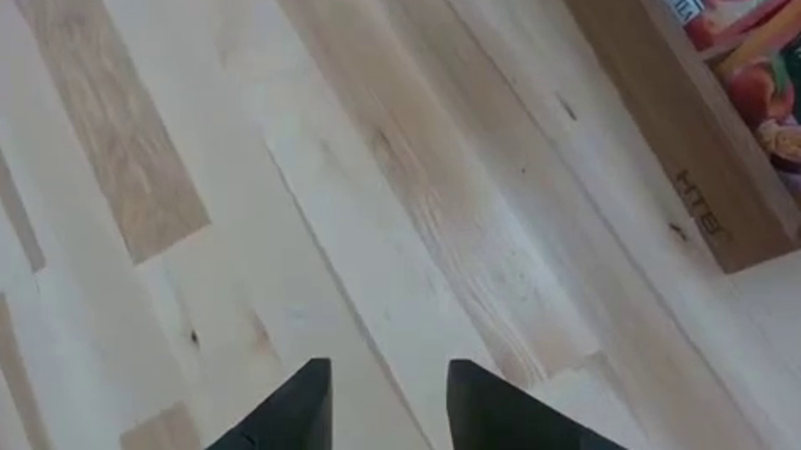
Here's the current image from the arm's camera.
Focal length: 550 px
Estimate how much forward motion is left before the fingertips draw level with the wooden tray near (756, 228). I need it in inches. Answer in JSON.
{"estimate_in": 4.5}
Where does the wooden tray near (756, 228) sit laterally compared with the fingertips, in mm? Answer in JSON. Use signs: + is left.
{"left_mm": -155}
